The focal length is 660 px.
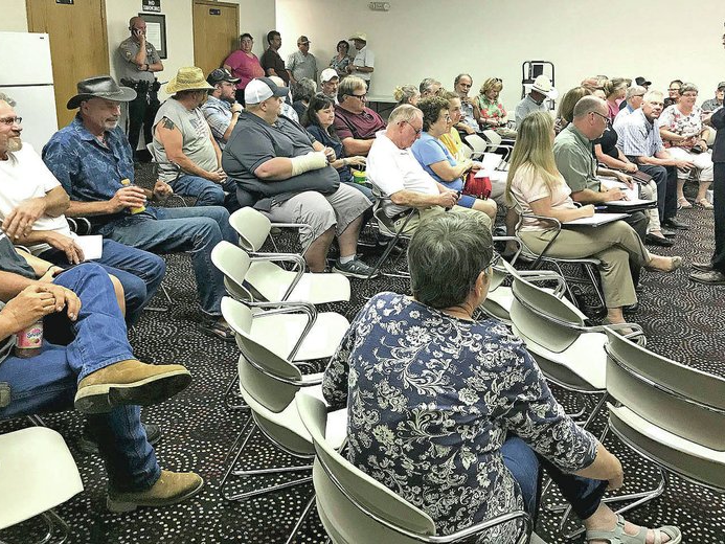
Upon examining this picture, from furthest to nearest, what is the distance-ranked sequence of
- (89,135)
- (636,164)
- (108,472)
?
1. (636,164)
2. (89,135)
3. (108,472)

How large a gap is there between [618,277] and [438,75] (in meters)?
9.28

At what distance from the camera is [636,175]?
223 inches

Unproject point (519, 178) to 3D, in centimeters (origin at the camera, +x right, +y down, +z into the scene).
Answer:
(91, -54, 383)

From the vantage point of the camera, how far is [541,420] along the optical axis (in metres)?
1.43

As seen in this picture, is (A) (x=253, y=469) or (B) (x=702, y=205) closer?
(A) (x=253, y=469)

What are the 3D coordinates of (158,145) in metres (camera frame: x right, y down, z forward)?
(-1.42, -0.88, 4.66)

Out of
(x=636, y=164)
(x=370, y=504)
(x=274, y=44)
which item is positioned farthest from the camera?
(x=274, y=44)

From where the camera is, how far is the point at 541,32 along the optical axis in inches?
439

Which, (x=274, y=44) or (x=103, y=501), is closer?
(x=103, y=501)

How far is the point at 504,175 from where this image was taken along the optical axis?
541cm

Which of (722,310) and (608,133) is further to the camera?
(608,133)

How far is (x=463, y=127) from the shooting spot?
7149mm

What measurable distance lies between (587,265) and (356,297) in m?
1.43

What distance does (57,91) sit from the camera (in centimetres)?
793

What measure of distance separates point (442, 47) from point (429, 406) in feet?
38.3

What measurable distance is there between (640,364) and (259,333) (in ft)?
4.62

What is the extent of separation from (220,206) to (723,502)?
3200mm

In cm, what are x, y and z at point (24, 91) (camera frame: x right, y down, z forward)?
(-330, -177, 655)

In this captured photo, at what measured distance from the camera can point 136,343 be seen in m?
3.40

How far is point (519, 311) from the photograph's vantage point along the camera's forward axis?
2659 mm

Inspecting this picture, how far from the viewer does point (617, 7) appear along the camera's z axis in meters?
10.5

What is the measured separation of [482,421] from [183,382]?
3.02 feet
